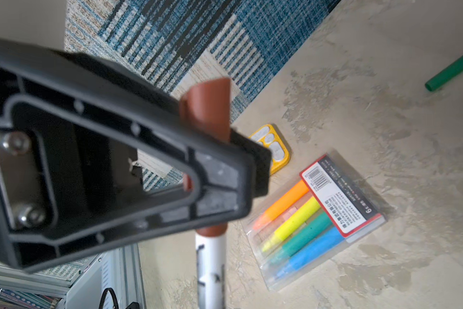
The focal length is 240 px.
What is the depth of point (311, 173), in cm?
29.1
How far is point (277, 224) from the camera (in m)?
0.299
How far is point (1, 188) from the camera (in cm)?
7.1
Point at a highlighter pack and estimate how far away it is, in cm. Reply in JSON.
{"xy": [318, 214], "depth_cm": 27.2}
